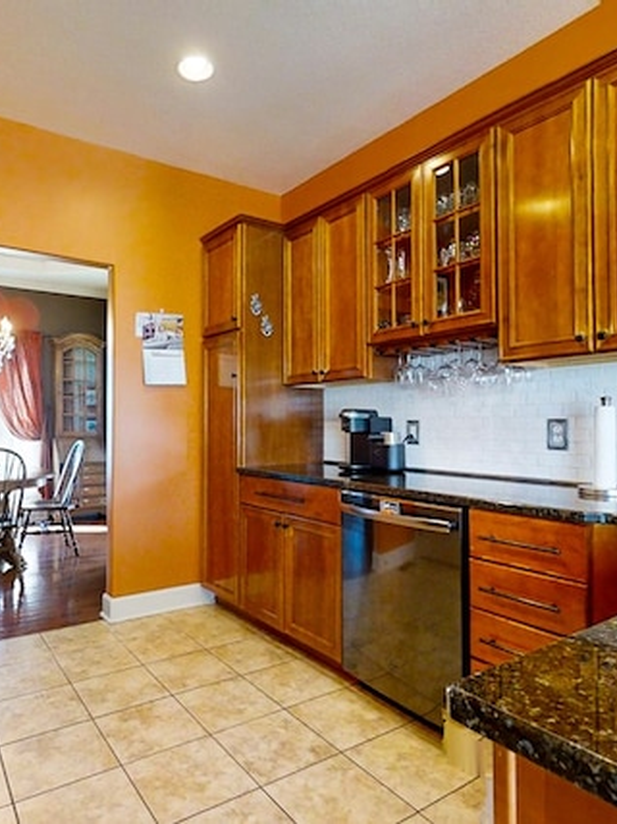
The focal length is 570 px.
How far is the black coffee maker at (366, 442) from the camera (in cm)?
304.3
